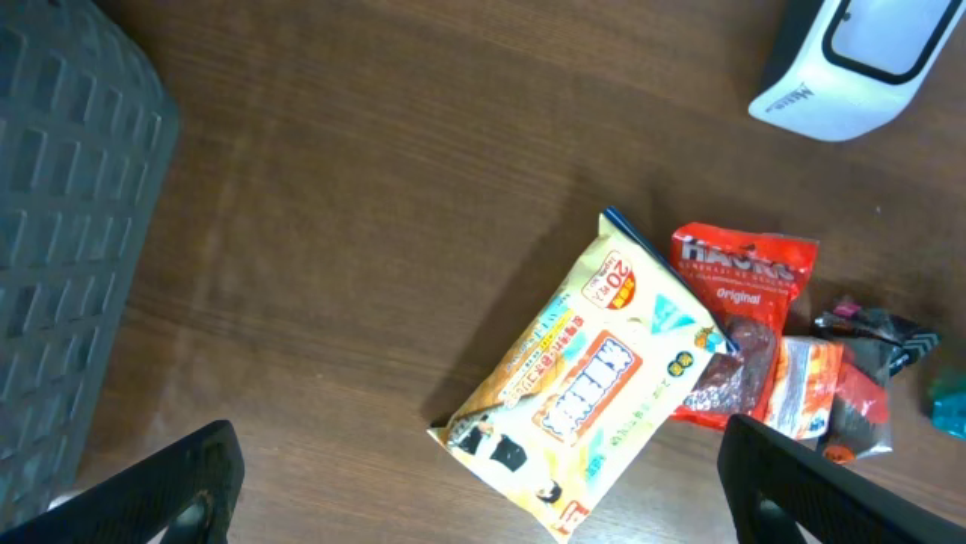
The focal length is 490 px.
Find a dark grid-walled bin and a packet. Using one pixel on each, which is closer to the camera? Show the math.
Dark grid-walled bin: at (88, 112), depth ≈ 23.7 cm
Packet: at (554, 423), depth ≈ 34.6 cm
Compare the depths: 23.7 < 34.6
Closer: dark grid-walled bin
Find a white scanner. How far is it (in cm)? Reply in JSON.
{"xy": [856, 46], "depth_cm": 32.5}
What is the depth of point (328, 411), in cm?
36.9
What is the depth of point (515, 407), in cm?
34.4
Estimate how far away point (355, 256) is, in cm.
36.7
